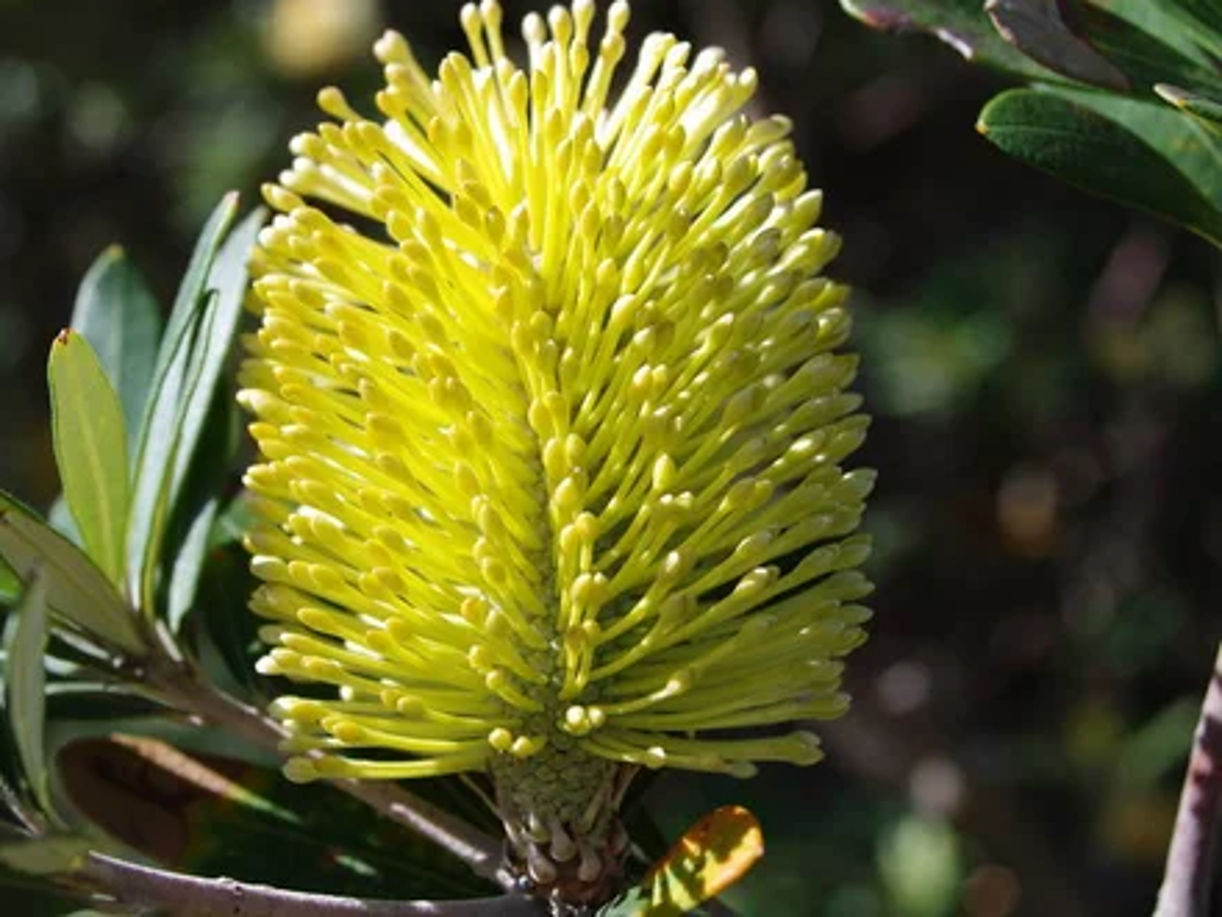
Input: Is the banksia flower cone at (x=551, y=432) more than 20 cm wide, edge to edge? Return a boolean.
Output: false
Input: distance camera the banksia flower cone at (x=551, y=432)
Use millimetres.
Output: 331 mm
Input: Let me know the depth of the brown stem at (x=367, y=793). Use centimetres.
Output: 35.5 cm
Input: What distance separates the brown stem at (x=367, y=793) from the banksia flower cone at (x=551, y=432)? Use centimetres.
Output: 5.9 cm
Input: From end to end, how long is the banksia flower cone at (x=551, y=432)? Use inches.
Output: 4.4 in
